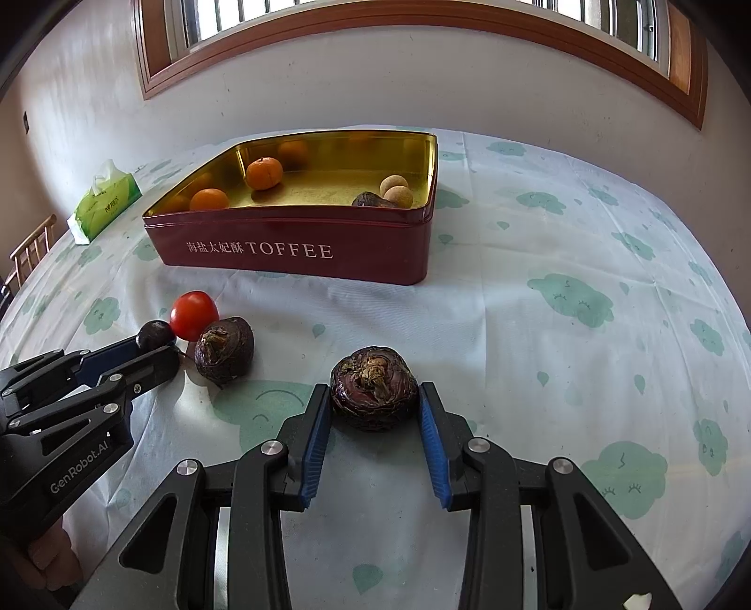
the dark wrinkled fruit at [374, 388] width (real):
0.034 metres
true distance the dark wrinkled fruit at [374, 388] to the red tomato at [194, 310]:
0.108 metres
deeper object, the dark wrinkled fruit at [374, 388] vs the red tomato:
The red tomato
